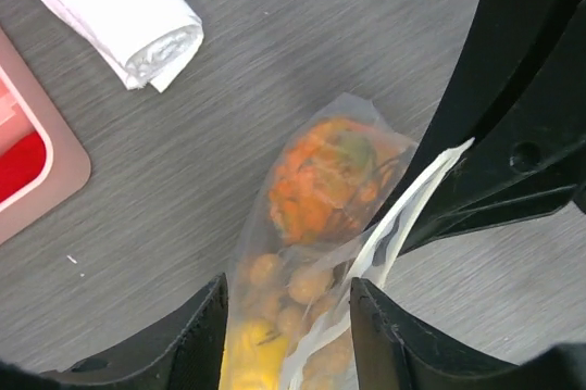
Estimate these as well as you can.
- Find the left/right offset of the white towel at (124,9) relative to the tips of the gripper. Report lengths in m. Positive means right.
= -0.138
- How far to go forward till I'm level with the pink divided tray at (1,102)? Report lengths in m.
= 0.262
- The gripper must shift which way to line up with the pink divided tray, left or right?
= left
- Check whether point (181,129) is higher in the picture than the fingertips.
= yes
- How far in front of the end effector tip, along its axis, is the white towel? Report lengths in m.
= 0.273
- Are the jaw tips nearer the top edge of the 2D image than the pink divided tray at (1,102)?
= no
